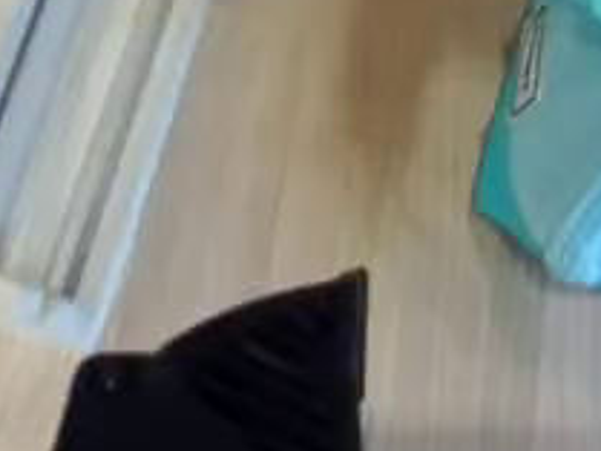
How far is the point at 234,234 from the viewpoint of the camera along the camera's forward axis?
0.356 metres

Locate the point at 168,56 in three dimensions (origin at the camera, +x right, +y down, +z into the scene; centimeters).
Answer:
(-4.5, -5.8, 36.7)

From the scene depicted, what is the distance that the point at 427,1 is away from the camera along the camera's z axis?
1.226 ft

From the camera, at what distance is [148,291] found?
35.3 cm

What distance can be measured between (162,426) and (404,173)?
0.702 feet

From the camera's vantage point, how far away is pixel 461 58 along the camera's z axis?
1.201 feet

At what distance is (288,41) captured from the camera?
0.375 meters

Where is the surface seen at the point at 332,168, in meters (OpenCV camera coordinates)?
(0.011, -0.020, 0.359)

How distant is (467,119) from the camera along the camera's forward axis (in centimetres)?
35.9

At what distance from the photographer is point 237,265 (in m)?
0.352

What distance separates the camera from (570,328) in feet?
1.096

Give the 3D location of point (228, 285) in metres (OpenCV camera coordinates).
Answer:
(-0.023, 0.020, 0.351)

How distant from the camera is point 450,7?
0.372 m

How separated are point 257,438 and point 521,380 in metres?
0.195

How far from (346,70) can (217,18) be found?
51 millimetres

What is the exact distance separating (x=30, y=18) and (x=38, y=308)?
3.70 inches
